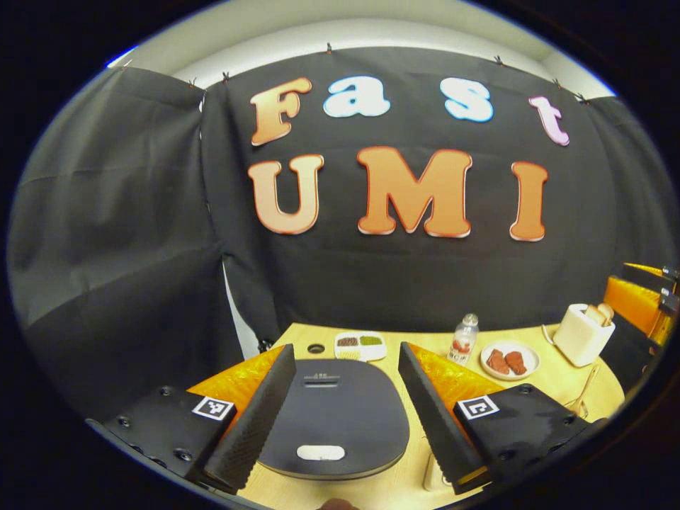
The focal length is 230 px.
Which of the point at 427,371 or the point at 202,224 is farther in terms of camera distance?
the point at 202,224

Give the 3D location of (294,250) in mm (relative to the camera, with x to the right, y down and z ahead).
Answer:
(-177, -21, 864)

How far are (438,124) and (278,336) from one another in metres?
1.326

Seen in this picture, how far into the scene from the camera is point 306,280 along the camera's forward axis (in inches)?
34.68

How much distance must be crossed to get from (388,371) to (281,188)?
2.612ft

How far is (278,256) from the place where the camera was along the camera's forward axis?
0.901 meters

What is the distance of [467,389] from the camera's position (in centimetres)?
7.6

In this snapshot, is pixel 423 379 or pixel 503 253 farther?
pixel 503 253

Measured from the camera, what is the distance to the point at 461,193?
614 mm

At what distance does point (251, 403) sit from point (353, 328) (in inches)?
33.36

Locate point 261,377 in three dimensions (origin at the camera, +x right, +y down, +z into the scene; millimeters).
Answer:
(-41, 73, 97)

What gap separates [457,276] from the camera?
68.9 cm

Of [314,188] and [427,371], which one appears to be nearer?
[427,371]

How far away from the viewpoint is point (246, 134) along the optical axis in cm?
78.9

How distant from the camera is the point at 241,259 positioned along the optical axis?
1018 millimetres

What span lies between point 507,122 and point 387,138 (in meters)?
0.463

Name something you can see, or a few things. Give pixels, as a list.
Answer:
- pale button (320,452)
- dark rice cooker (332,414)

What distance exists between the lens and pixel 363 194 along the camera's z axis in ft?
2.350
